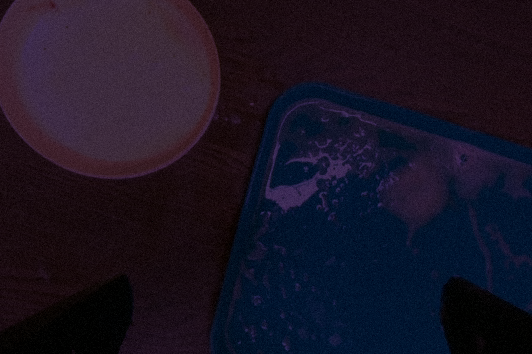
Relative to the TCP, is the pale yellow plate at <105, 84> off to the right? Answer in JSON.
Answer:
{"estimate": false}
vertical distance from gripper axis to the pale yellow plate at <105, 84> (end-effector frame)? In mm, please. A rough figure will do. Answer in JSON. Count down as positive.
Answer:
{"down_mm": -21}
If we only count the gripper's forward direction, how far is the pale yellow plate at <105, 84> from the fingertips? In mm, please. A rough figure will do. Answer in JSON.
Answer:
{"estimate_mm": 231}
